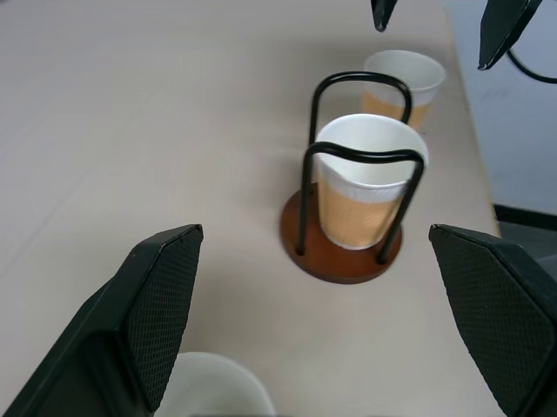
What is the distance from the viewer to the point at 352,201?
0.218 m

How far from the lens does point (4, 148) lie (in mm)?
359

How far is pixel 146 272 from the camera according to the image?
0.224 feet

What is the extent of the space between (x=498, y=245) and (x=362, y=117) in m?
0.186

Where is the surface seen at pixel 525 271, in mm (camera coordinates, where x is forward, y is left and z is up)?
(68, -49, -12)

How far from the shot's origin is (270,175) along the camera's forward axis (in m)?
0.330

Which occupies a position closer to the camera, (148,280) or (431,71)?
(148,280)

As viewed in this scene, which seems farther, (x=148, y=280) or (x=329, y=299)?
(x=329, y=299)

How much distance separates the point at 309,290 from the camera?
259 mm

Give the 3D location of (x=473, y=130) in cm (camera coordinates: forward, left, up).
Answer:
(37.2, -21.3, 8.7)

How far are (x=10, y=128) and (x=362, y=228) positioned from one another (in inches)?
15.83

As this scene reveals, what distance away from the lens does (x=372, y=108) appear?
318 mm

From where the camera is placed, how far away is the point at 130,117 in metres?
0.391

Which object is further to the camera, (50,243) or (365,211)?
(50,243)

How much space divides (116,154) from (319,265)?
0.241 metres

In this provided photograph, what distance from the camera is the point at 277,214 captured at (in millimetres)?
303

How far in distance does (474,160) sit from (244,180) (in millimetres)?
234
